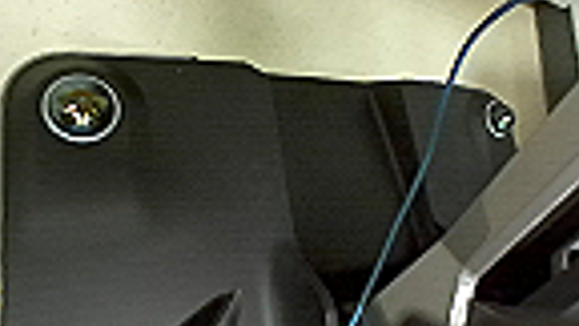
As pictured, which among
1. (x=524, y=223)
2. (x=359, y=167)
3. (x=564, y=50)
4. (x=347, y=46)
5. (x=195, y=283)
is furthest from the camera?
(x=564, y=50)

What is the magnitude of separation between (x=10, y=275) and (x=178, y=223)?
11.9 cm

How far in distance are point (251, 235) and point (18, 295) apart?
0.571 feet

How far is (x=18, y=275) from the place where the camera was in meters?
0.264

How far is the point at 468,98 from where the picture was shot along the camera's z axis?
0.537 m

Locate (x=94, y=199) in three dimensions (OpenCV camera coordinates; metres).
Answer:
(-0.155, 0.029, 0.292)

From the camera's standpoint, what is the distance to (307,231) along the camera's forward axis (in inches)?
15.29

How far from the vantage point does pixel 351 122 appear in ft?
1.572

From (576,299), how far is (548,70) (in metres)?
1.294

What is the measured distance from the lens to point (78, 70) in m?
0.297

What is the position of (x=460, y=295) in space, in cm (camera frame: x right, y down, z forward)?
(11.6, 9.0, 25.0)

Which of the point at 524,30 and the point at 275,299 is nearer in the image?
the point at 275,299

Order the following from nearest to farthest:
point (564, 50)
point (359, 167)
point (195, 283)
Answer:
point (195, 283)
point (359, 167)
point (564, 50)

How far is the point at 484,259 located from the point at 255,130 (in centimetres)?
22.0

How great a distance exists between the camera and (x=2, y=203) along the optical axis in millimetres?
267

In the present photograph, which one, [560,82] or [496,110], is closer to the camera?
[496,110]

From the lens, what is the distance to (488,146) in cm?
53.2

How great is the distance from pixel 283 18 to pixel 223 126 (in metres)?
0.492

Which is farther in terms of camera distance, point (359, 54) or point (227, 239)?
point (359, 54)

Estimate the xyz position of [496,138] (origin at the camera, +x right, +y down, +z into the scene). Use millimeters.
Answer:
(311, -36, 544)

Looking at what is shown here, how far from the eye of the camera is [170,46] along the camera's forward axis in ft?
2.092

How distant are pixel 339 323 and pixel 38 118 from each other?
30.0 cm

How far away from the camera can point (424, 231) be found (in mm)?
451
